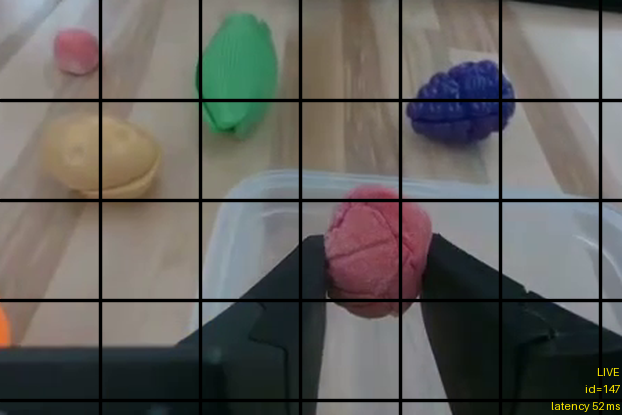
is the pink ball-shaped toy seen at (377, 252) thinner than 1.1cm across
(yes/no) no
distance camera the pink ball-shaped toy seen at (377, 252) Close to 9.1cm.
